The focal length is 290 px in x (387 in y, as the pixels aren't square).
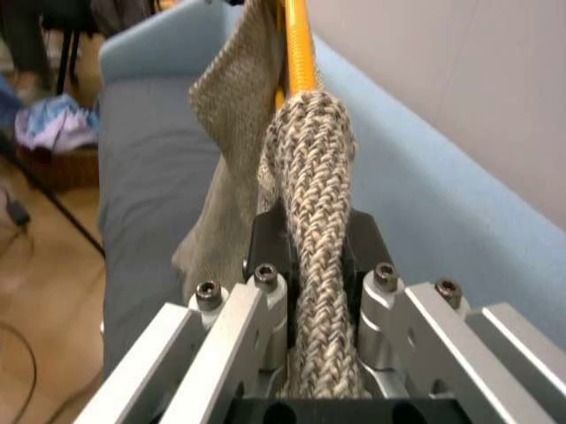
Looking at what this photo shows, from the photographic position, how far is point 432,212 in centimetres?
55.9

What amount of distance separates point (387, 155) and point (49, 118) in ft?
4.807

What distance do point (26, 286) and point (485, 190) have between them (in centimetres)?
144.6

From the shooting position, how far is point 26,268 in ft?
3.628

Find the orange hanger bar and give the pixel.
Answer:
(299, 43)

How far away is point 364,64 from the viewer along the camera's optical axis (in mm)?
836

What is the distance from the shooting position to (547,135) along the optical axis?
1.606 feet

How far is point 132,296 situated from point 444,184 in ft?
2.201

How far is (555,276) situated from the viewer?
41.5cm

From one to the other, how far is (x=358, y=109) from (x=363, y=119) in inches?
1.14

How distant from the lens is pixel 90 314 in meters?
1.017

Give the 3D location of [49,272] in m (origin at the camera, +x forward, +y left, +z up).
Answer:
(1.102, 0.900, -0.174)

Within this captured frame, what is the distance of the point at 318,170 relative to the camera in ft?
0.373

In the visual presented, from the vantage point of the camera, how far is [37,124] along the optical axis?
1271 millimetres

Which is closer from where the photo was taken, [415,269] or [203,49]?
[415,269]

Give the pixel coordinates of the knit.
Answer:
[315, 149]

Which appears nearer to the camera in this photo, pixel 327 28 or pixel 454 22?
pixel 454 22

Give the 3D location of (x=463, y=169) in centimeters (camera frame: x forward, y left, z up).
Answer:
(54.9, -35.3, 6.3)

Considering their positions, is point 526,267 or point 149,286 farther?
point 149,286
